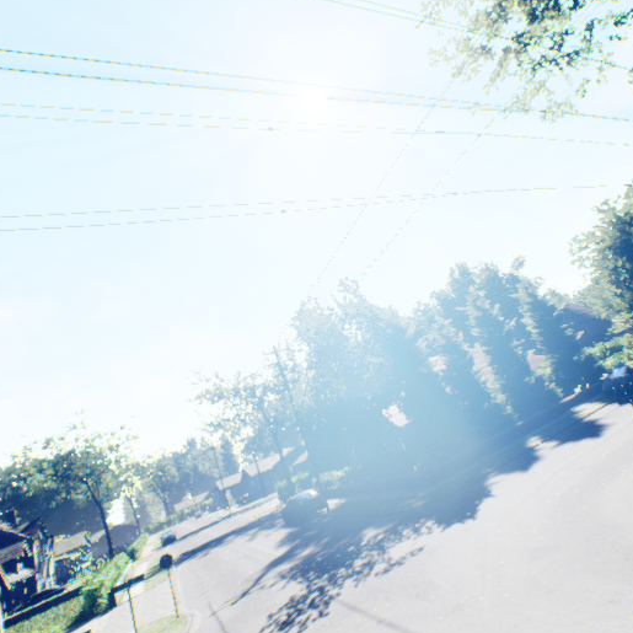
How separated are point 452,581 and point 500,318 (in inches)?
963

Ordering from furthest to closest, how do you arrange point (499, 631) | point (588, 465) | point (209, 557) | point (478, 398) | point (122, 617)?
point (209, 557) → point (478, 398) → point (122, 617) → point (588, 465) → point (499, 631)

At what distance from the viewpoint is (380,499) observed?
22862mm

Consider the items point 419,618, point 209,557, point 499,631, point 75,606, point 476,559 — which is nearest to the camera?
point 499,631

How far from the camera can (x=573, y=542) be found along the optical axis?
843 cm

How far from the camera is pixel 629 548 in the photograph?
7.25 metres

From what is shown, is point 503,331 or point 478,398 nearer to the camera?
point 478,398

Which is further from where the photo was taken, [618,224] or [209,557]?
[209,557]

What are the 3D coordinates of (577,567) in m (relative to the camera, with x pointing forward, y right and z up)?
(7.45, 5.14, -4.91)

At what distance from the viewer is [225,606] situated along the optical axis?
15.3 metres

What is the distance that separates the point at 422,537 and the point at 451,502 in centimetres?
348

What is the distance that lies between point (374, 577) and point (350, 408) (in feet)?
51.9

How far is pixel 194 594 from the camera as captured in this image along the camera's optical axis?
19.5 meters

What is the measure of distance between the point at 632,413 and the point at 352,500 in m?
17.4

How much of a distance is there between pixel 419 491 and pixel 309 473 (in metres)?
32.1

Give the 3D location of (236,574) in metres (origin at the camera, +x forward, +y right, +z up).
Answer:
(19.84, -3.75, -12.51)

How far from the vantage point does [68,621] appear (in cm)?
2691

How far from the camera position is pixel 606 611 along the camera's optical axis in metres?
5.93

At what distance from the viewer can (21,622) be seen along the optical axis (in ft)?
123

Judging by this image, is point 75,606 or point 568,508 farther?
point 75,606

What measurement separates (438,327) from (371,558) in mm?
17236

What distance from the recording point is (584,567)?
24.1ft

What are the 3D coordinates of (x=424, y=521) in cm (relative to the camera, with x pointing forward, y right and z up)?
(1496, 421, -783)
